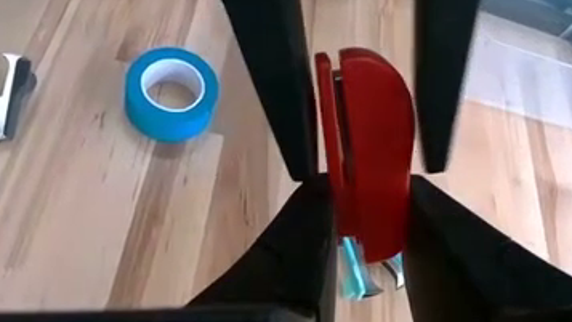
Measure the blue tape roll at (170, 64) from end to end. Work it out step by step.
Actual size ~ 6.6 cm
Opposite edges: (172, 48), (172, 141)
Apparent size = 141 - 48 = 93 px
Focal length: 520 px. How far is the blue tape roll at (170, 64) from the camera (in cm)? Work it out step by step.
Distance = focal length * actual size / apparent size = 520 * 6.6 / 93 = 36.9 cm
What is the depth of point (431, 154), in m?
0.094
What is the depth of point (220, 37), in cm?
41.7
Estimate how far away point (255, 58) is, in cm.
9.5
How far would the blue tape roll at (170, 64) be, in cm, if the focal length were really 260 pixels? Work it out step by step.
Distance = focal length * actual size / apparent size = 260 * 6.6 / 93 = 18.5 cm
